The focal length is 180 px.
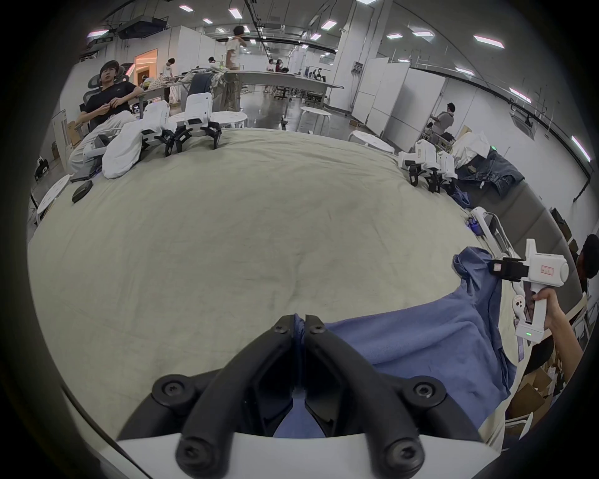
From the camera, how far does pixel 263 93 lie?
460.6 centimetres

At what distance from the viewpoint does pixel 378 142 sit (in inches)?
40.32

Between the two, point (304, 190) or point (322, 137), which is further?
point (322, 137)

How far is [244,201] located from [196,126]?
1.222 ft

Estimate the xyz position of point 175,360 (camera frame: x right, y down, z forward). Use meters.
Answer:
(-0.139, 0.135, 0.135)

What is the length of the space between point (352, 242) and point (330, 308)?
0.435ft

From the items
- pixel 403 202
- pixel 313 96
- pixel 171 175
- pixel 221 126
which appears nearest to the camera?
pixel 171 175

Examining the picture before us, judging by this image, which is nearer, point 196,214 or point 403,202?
point 196,214

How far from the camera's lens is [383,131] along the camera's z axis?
2829mm

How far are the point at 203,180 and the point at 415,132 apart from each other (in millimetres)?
3549

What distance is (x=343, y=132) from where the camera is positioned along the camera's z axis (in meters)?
2.742

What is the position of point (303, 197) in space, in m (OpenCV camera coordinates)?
(0.007, -0.088, 0.362)

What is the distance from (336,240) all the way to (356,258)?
1.83 inches

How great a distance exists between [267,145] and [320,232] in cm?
39.1

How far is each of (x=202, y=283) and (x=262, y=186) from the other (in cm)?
23.7

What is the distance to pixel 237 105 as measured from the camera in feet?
5.506

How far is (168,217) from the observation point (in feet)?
0.855

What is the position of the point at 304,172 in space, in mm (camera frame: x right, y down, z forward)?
(12, -175, 437)

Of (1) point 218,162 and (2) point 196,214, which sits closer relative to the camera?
(2) point 196,214

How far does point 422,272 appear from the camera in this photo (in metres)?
0.292

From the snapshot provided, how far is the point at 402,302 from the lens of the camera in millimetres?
241

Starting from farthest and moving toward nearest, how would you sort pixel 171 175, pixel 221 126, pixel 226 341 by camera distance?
1. pixel 221 126
2. pixel 171 175
3. pixel 226 341

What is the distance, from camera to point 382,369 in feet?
0.486
